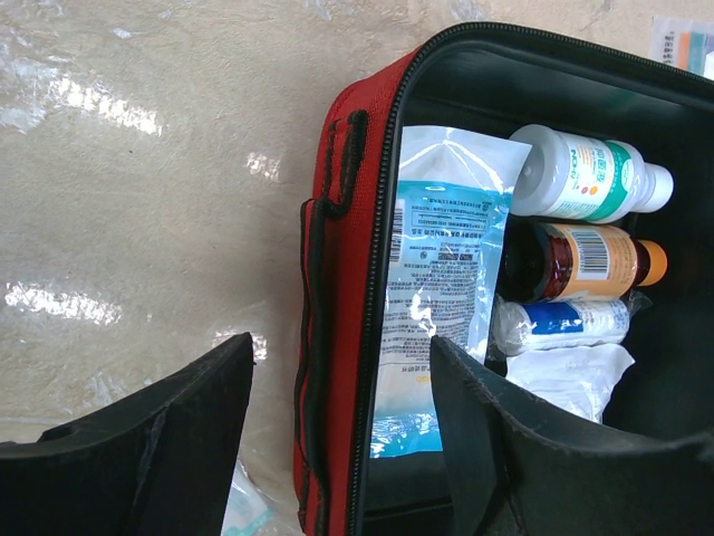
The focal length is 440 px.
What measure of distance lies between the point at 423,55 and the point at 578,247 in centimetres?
13.8

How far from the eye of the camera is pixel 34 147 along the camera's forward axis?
174 millimetres

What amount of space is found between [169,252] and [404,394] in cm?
13.8

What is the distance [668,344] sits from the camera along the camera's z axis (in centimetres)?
26.3

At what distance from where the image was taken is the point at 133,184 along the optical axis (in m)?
0.19

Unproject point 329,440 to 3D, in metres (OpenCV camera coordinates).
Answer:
(-0.014, 0.067, 0.173)

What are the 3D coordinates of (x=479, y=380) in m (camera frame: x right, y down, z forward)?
(0.027, 0.025, 0.101)

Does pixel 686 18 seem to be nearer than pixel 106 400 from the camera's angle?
No

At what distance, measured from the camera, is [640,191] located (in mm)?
230

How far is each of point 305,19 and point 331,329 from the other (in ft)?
0.48

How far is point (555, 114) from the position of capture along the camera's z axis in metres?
0.22

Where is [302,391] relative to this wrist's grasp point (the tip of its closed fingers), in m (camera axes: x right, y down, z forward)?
(-0.018, 0.027, 0.040)

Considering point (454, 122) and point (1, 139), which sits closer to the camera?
point (1, 139)

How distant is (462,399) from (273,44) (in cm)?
17.8

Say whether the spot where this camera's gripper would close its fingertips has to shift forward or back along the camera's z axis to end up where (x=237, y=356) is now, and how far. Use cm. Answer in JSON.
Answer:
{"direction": "back", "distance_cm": 2.0}

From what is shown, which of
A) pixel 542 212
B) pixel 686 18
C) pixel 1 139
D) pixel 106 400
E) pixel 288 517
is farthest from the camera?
pixel 686 18

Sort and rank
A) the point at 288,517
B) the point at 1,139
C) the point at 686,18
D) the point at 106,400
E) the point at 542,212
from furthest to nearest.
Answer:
the point at 686,18, the point at 288,517, the point at 542,212, the point at 106,400, the point at 1,139

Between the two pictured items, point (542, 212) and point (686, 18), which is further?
point (686, 18)

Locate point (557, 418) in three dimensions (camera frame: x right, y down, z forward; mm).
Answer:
(35, 27, 79)

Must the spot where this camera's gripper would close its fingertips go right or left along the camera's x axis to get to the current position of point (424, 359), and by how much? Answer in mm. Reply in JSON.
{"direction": "right", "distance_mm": 40}

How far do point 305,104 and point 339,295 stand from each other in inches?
4.02

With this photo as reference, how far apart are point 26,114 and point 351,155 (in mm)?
133

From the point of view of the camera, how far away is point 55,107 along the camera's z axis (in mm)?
174

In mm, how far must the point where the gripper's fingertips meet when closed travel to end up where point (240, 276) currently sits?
85

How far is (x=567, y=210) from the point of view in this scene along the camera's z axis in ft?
0.73

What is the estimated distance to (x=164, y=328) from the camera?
20.3 centimetres

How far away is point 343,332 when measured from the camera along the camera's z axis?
161mm
